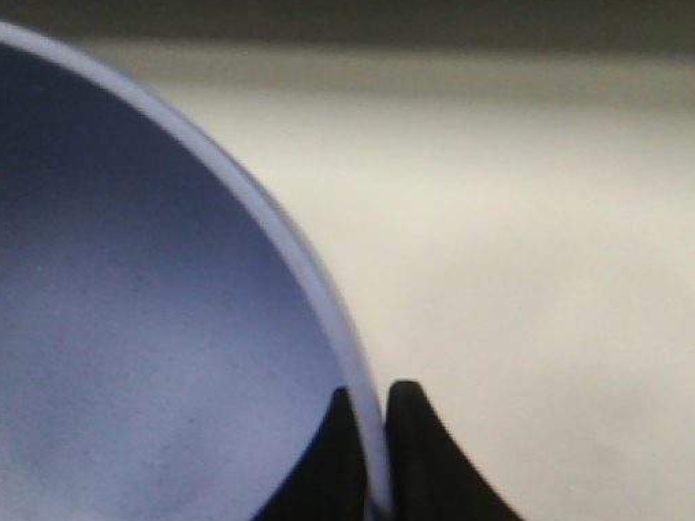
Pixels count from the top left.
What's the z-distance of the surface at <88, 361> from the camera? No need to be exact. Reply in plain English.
It's 15 cm away.
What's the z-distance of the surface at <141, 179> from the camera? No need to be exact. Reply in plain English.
It's 14 cm away.
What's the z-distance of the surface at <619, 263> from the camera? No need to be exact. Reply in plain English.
It's 32 cm away.
